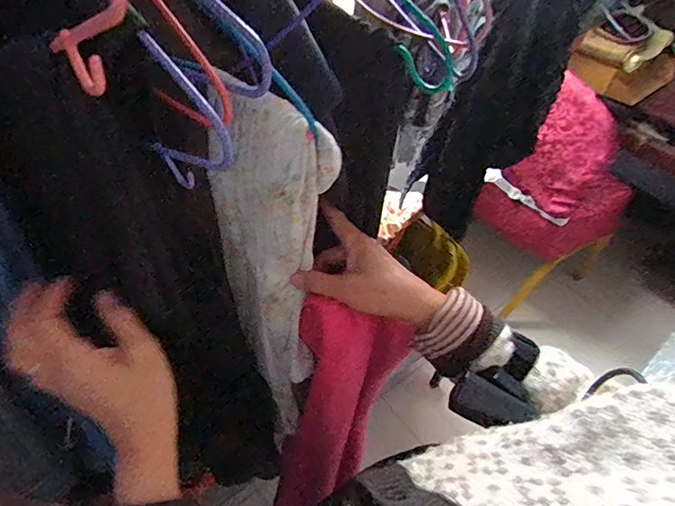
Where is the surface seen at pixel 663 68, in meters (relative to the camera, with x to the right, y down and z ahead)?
(1.247, -0.710, 1.859)

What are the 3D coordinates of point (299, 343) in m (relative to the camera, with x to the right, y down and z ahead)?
(-0.040, 0.093, 0.464)

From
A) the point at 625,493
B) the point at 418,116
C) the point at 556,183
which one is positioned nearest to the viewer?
the point at 625,493

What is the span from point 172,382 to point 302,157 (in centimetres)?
19.4

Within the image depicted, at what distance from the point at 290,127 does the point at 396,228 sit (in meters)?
0.81

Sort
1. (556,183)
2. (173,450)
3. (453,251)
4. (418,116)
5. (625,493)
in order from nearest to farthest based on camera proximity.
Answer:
(625,493), (173,450), (418,116), (453,251), (556,183)

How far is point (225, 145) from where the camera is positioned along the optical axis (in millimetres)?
254

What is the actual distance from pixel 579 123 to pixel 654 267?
1.01 metres

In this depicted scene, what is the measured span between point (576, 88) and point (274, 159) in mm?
1134

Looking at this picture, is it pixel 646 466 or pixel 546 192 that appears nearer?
pixel 646 466

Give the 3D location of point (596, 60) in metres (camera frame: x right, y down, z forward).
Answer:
(0.891, -0.668, 1.652)

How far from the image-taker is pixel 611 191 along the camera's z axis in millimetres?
1820

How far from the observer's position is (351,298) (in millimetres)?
428

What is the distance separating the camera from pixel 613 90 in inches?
68.54

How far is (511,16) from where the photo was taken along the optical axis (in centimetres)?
72.7

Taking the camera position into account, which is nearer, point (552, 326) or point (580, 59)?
point (580, 59)

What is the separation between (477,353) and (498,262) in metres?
1.59

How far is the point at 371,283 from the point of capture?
42.6cm

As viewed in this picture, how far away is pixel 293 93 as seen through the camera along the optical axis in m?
0.31

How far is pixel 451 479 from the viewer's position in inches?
11.94

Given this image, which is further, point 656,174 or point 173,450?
point 656,174

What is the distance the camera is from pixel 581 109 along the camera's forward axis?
1.24 meters

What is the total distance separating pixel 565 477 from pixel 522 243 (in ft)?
5.33
